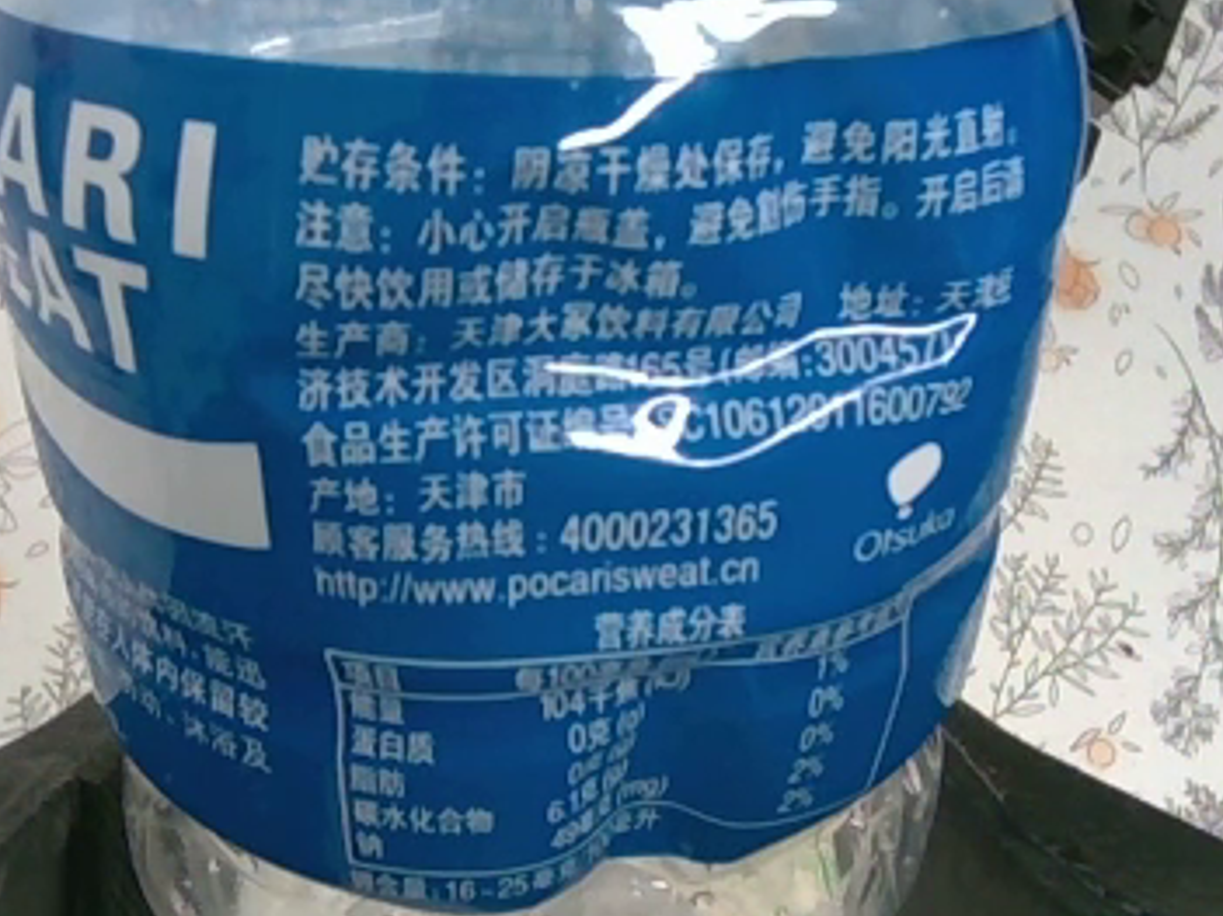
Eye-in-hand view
[request] The blue label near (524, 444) won't move. To reach it, does the Pocari Sweat bottle go up or down in the image?
[A] up
[B] down
[reply] [B]
[request] Does the blue label span more than 9 centimeters in width?
[A] Yes
[B] No
[reply] [B]
